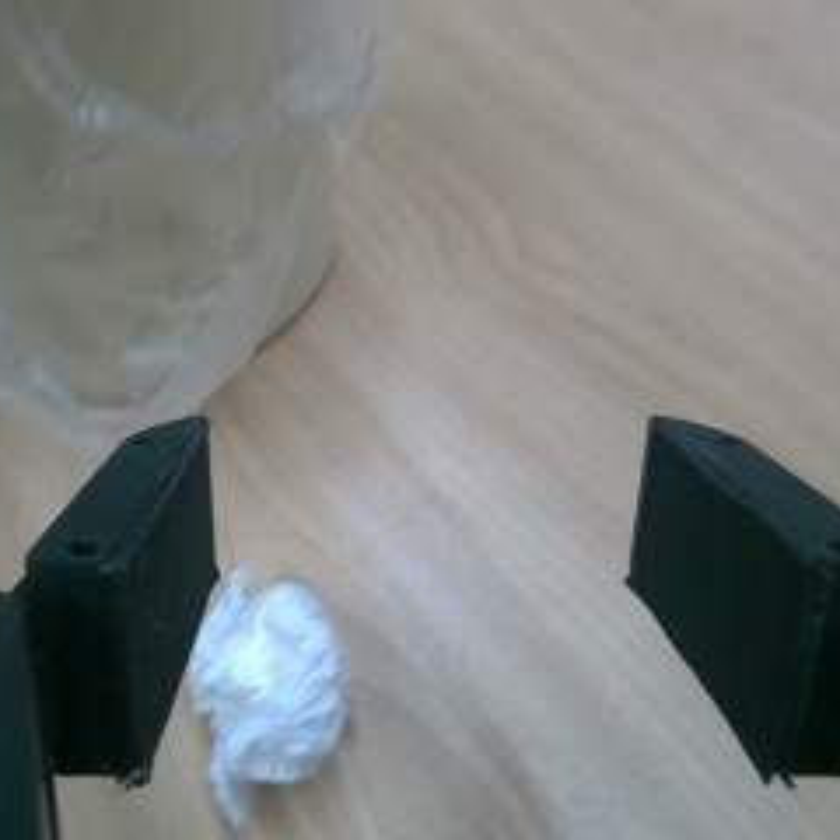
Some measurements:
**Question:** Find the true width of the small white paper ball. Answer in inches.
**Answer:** 1.2 in.

